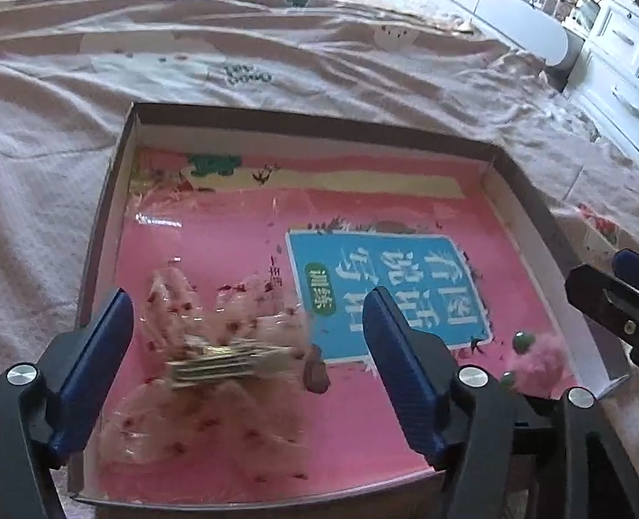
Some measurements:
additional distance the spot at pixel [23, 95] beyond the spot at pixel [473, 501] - 0.188 metres
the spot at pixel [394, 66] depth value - 0.447 metres
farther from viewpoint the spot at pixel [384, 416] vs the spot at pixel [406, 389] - the spot at pixel [384, 416]
